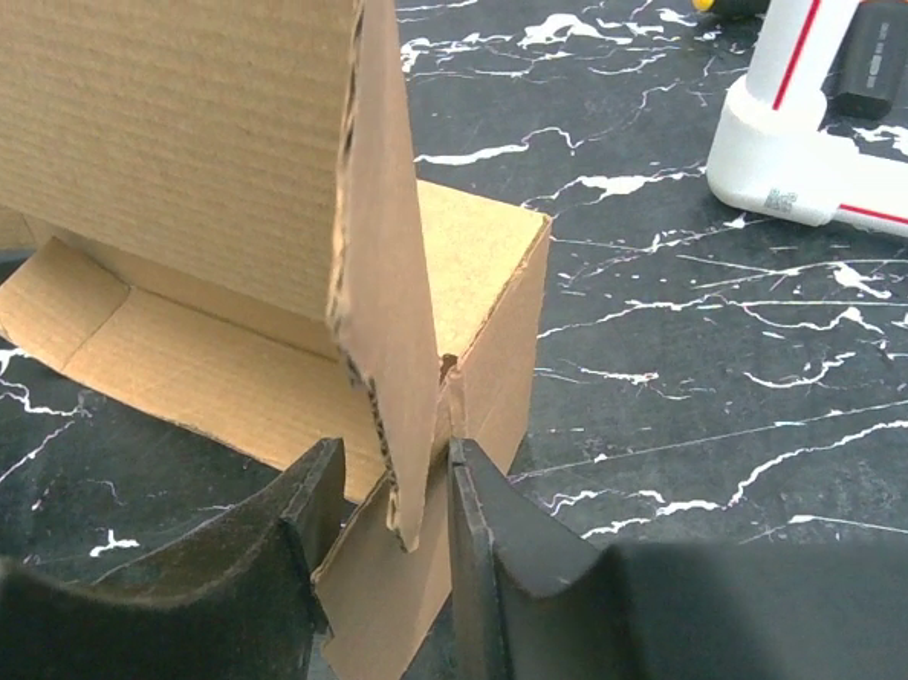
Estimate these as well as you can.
Which direction, right or left, would you tug the orange-and-black marker near column 881, row 31 to get it nearer the middle of the image?
left
Before grasping, the arm should get the orange-and-black marker near column 881, row 31 into the image centre. Should the camera yaw right or left?
right
